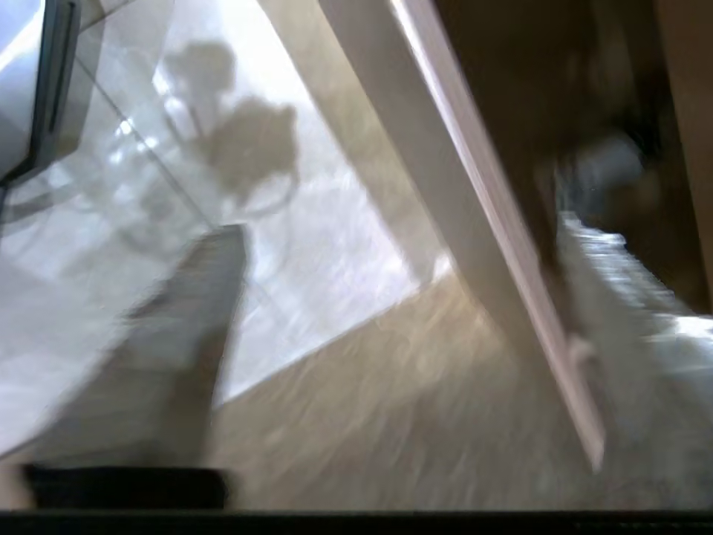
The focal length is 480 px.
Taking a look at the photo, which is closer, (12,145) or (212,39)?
(12,145)

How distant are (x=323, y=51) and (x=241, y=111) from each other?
5.46 inches

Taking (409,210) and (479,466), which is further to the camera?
(409,210)

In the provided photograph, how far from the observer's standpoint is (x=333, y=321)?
2.757 feet

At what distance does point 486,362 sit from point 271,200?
39.0 centimetres

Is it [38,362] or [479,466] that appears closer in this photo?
[479,466]

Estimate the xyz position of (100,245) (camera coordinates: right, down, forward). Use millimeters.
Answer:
(-381, -33, 714)

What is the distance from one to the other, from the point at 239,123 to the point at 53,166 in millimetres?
260

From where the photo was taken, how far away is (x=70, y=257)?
71.6 cm

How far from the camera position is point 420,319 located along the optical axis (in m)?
0.780

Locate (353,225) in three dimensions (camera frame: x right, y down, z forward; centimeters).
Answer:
(-0.4, -6.8, 76.7)

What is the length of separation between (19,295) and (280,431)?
1.470 ft

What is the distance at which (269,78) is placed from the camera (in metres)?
0.649

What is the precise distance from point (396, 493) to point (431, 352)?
216 millimetres

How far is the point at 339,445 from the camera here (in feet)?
2.166

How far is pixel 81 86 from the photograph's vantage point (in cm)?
62.4

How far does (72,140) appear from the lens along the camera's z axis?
0.648m

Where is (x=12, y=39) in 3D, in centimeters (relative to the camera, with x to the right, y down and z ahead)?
(-27.8, -18.4, 38.7)

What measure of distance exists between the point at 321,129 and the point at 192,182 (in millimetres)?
202

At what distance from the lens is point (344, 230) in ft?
2.520

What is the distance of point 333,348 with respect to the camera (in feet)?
2.772
